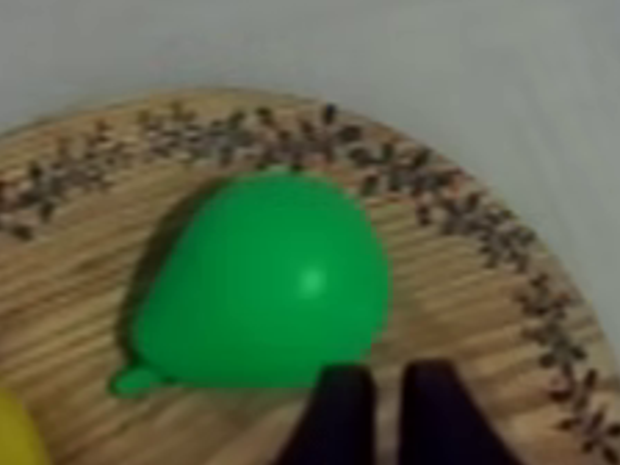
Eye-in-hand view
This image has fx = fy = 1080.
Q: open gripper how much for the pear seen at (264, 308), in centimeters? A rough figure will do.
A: Somewhere near 8 centimeters.
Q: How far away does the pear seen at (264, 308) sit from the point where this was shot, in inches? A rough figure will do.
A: 13 inches or so.
